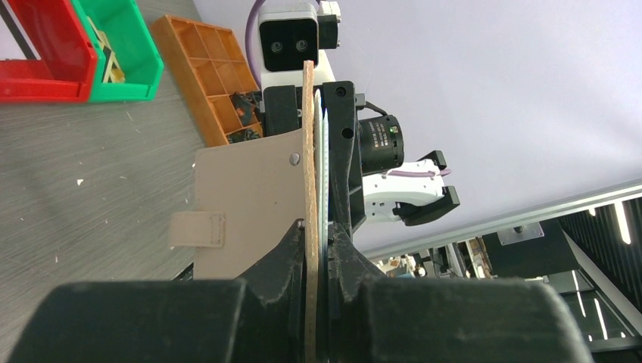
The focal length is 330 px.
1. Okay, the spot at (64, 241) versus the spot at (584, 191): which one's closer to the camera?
The spot at (64, 241).
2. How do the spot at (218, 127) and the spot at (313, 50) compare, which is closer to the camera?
The spot at (313, 50).
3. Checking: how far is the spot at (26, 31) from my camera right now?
Roughly 16.9 in.
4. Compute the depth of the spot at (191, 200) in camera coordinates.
Roughly 24.0 in.
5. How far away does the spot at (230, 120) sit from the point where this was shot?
Roughly 29.5 in.
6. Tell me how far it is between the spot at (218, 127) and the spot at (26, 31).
Roughly 12.5 in.
